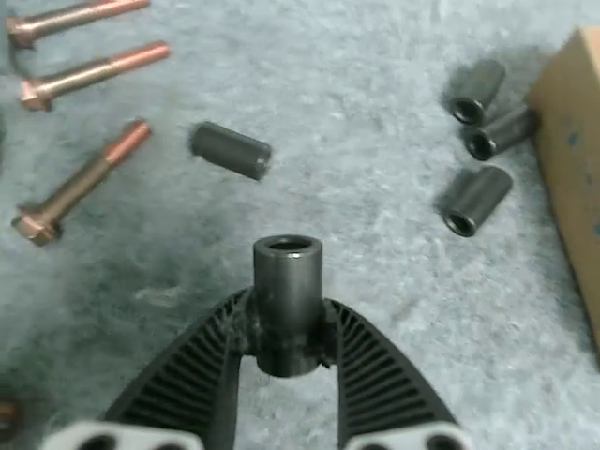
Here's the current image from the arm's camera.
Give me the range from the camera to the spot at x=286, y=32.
24 cm

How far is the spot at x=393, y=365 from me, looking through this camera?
9 cm

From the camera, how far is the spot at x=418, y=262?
19 cm

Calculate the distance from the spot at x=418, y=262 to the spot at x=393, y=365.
10 cm

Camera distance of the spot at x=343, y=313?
12 cm

